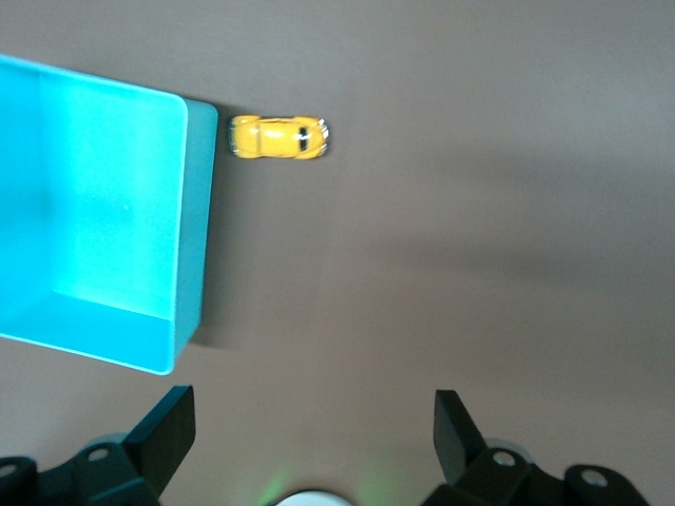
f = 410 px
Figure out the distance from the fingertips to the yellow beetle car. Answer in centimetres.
36.7
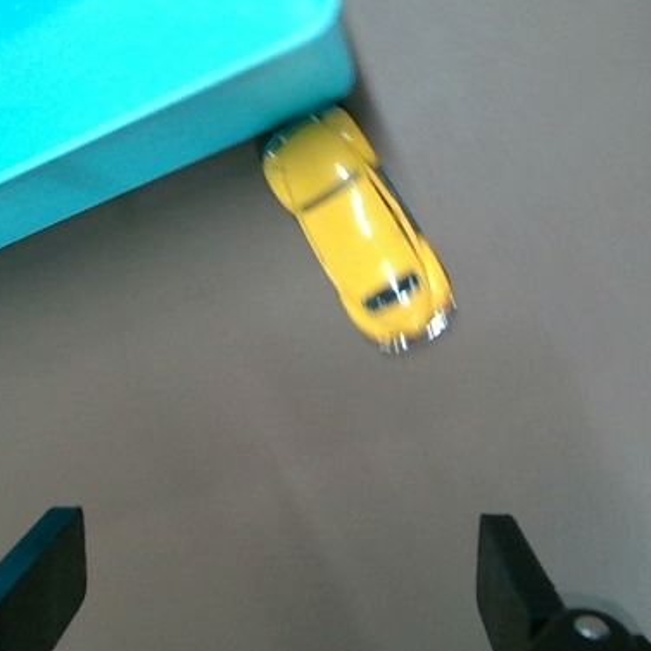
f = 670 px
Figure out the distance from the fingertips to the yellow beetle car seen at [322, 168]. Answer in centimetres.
17.8
